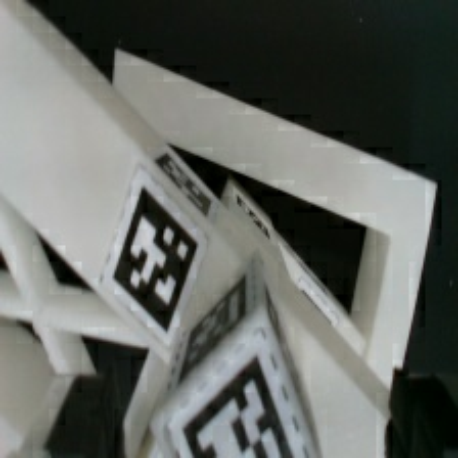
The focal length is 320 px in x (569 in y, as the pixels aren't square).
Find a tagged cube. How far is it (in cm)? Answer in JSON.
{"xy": [232, 393], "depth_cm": 7.3}
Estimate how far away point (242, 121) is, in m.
0.16
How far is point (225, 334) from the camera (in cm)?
7.5
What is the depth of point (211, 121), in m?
0.16
